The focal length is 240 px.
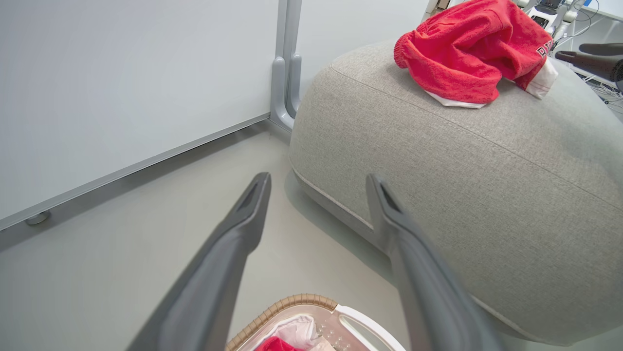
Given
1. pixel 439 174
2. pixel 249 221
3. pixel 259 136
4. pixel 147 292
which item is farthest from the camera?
pixel 259 136

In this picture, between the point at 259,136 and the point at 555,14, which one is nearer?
the point at 259,136

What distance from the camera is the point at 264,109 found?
2.234 feet

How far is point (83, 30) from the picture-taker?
1.004ft

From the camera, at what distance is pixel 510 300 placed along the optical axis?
31.0cm

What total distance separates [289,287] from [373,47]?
46.0 cm

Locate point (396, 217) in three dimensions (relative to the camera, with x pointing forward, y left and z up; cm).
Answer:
(8.1, -2.9, -1.7)

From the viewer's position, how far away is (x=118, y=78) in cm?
36.9

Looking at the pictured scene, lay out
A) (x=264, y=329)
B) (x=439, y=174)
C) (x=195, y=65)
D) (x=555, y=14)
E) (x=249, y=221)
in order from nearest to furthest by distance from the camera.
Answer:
(x=249, y=221) → (x=264, y=329) → (x=439, y=174) → (x=195, y=65) → (x=555, y=14)

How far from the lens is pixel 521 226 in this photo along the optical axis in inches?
10.68

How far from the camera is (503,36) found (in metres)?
0.29

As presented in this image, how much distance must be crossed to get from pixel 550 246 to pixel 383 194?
0.31 meters

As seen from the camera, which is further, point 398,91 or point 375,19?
point 375,19

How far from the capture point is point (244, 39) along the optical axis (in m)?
0.51

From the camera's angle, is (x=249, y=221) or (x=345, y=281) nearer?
(x=249, y=221)

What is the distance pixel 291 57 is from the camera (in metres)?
0.65

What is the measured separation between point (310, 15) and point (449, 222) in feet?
1.97

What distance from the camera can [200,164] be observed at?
0.60 m

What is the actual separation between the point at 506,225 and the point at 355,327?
218 mm

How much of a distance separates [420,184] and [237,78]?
0.46 metres

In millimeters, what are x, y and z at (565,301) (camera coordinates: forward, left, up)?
(269, -311, -165)

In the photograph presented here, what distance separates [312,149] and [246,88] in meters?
0.29

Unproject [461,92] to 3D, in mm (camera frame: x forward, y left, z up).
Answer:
(293, -187, 93)
